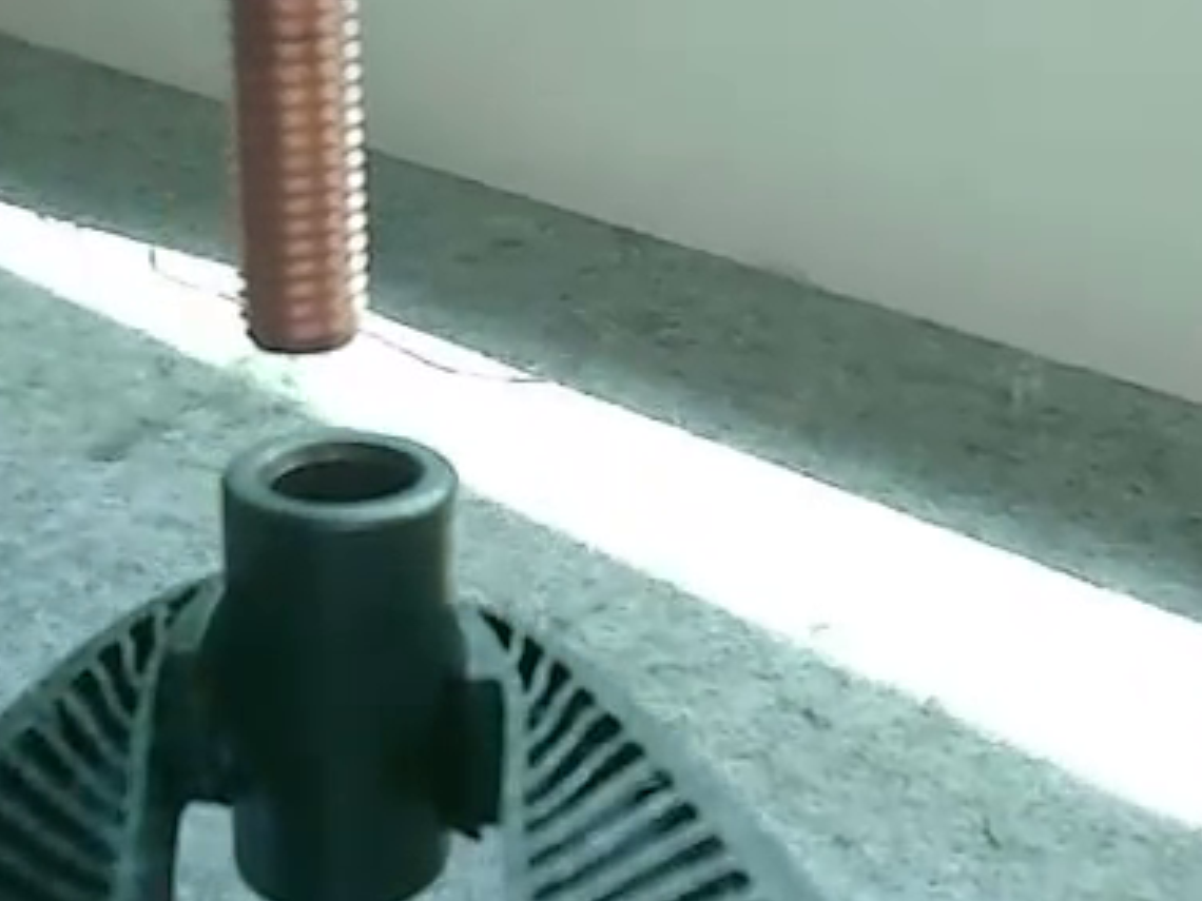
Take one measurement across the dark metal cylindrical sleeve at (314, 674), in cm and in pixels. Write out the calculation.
Actual size ≈ 2.0 cm
Edge pixels: (210, 674), (460, 674)
Size in pixels = 460 - 210 = 250 px
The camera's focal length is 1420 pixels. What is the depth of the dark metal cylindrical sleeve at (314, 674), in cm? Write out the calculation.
Distance from the camera = focal length · actual size / size in pixels = 1420 · 2.0 / 250 = 11.4 cm
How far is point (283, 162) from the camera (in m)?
0.100
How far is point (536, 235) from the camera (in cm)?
52.7
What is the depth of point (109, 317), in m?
0.456
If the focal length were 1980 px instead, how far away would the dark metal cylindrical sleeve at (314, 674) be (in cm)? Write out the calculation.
Distance from the camera = focal length · actual size / size in pixels = 1980 · 2.0 / 250 = 15.8 cm
